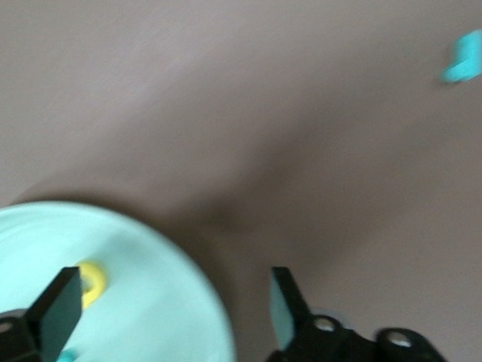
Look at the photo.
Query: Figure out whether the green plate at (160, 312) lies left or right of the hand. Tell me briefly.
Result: Left, judging by the image.
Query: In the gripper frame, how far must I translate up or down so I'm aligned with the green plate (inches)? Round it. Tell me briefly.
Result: Shift 2 in down to line up.
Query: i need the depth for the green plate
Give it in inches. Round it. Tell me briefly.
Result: It's 9 in away.
